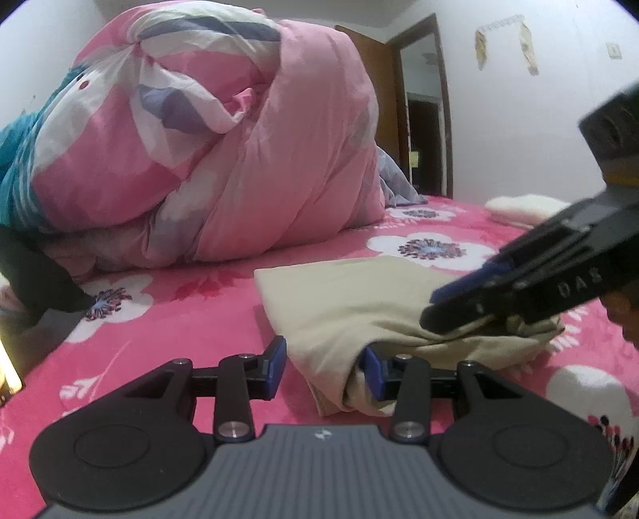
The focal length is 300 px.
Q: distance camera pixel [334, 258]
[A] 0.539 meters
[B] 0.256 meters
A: [A] 0.539 meters
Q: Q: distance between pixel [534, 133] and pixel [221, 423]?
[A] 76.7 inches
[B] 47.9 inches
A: [A] 76.7 inches
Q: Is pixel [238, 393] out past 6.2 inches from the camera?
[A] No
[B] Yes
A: [A] No
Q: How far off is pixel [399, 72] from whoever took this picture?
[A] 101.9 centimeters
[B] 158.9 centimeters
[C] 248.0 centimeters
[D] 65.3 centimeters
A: [C] 248.0 centimeters
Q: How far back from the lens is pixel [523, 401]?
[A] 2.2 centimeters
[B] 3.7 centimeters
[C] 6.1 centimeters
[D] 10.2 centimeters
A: [C] 6.1 centimeters
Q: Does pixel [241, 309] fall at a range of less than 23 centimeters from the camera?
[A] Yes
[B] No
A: [B] No
